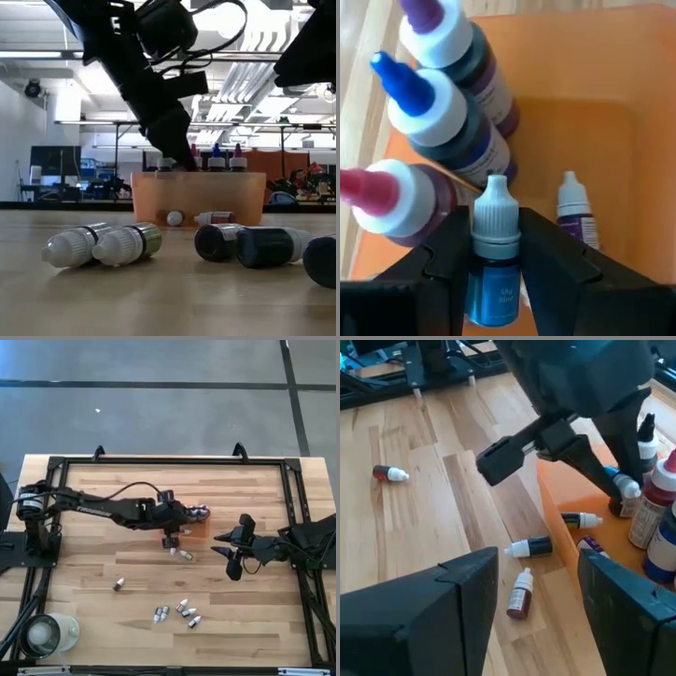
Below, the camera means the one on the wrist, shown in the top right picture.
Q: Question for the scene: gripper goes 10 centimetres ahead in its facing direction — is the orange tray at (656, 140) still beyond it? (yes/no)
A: No
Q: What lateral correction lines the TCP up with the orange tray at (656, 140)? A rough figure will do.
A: Right by 9 centimetres
